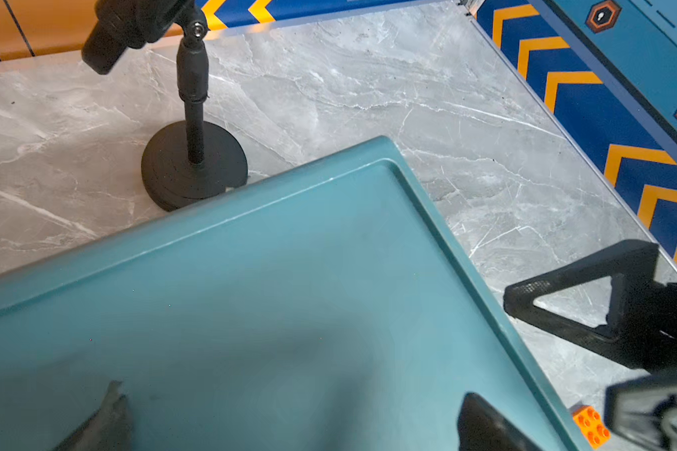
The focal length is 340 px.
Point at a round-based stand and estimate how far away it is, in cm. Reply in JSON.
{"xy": [180, 183], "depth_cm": 35.4}
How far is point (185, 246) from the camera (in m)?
0.118
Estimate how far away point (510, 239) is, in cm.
44.7
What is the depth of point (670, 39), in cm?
49.2
